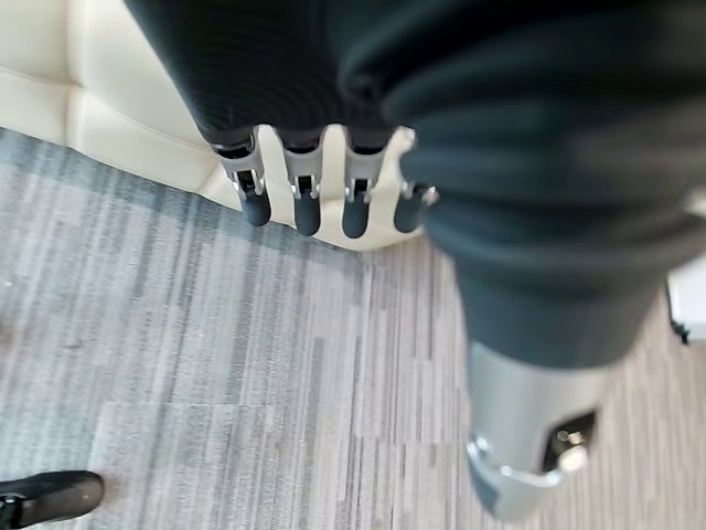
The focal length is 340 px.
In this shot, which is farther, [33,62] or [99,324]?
[99,324]

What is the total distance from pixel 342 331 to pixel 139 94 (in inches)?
22.11

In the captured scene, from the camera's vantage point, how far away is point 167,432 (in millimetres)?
571

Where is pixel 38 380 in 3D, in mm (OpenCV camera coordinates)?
(-457, 134, 489)

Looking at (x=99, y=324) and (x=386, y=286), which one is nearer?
(x=99, y=324)

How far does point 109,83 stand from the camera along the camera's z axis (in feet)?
1.244

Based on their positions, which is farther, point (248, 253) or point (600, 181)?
point (248, 253)

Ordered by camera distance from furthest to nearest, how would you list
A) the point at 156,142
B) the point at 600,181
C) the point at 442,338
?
the point at 442,338 → the point at 156,142 → the point at 600,181

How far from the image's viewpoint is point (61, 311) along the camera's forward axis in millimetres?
515

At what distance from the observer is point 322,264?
0.787 metres

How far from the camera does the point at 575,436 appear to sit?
0.222 feet

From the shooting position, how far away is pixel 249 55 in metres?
0.064

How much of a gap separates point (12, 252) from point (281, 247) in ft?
1.347

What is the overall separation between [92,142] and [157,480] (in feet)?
1.736

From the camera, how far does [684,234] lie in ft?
0.168

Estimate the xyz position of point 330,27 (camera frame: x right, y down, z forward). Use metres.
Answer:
(-0.005, -0.042, 0.056)

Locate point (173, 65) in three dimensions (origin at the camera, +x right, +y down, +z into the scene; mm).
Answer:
(-37, -44, 69)

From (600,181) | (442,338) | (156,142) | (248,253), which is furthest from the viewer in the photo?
(442,338)

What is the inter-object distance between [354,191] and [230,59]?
10.4 cm

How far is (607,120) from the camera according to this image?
0.045 meters

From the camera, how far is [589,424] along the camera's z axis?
6.8 centimetres

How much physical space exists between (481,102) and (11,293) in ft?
2.207

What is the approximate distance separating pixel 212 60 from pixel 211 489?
0.703 metres
